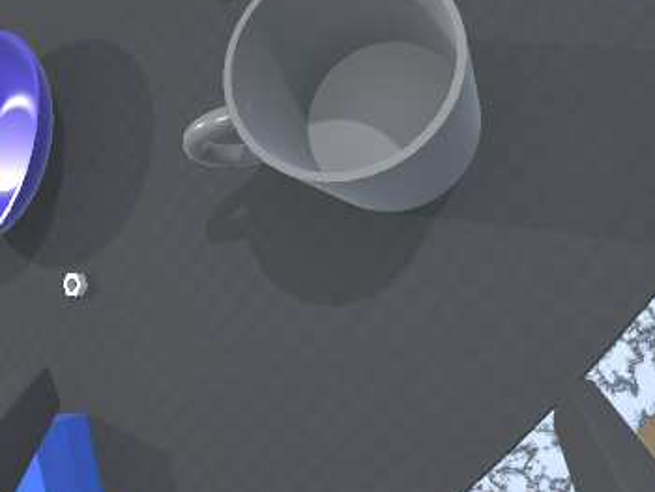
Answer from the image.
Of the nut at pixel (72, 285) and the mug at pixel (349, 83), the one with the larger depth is the nut.
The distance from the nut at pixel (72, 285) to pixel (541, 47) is 29 cm.
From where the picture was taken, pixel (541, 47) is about 23 cm away.
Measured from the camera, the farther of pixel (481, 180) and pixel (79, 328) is pixel (79, 328).
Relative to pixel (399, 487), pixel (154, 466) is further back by 4 cm.
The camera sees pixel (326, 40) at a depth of 23 cm.
